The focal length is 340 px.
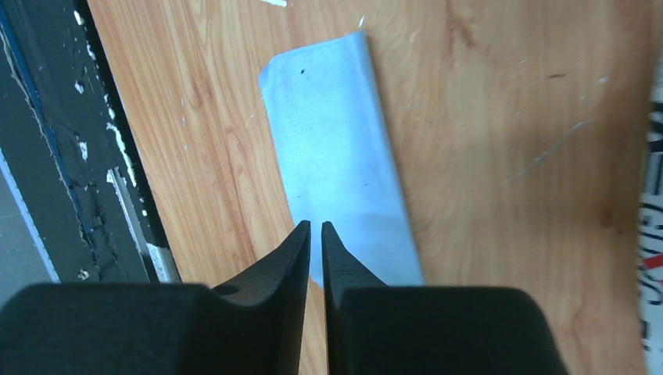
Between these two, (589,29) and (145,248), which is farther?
(145,248)

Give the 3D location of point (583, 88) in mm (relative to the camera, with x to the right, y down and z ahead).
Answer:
(109, -42, 142)

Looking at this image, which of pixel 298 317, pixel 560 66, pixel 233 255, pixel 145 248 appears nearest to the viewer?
pixel 298 317

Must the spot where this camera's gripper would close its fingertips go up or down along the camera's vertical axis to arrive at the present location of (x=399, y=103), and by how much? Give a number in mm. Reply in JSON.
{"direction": "up", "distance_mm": 60}

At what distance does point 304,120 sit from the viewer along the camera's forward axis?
0.181 meters

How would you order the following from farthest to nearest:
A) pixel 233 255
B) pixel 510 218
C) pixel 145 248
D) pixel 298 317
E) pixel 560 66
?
pixel 145 248, pixel 233 255, pixel 510 218, pixel 560 66, pixel 298 317

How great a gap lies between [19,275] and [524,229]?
40.5 cm

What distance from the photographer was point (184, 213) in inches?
8.96

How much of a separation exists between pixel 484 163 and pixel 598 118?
4.9cm

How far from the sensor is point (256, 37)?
17.6 centimetres

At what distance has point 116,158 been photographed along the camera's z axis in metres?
0.231

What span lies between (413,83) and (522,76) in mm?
47

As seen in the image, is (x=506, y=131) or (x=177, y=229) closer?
(x=506, y=131)

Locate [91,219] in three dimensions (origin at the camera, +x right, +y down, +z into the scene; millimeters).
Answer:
(-181, 26, 254)

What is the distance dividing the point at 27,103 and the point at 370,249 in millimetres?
257

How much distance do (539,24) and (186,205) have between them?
218 mm

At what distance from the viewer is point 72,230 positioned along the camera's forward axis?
0.261m

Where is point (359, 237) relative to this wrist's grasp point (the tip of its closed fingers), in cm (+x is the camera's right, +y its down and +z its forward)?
(2.3, 1.0, 4.4)

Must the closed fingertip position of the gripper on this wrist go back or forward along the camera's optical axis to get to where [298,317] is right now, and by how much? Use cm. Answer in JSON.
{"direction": "back", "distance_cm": 3.0}

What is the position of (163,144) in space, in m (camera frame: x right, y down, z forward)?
(-0.106, -0.026, 0.215)

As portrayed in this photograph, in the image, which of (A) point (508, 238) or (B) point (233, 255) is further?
(B) point (233, 255)

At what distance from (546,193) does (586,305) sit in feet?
0.212

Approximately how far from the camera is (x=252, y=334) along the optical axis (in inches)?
2.04

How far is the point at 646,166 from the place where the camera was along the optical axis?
0.109 metres

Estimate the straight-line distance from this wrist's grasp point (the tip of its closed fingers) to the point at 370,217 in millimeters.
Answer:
47

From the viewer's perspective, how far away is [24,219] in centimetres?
27.5

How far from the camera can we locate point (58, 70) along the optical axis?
0.725 ft
